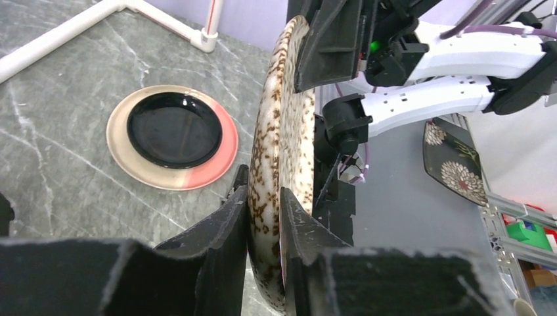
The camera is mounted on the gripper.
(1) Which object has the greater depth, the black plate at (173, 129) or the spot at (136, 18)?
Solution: The spot at (136, 18) is the more distant one.
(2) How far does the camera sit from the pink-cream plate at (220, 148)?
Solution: Maybe 497 millimeters.
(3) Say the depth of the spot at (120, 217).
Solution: About 397 millimeters from the camera.
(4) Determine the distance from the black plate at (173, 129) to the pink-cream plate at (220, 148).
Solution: Looks like 85 millimeters.
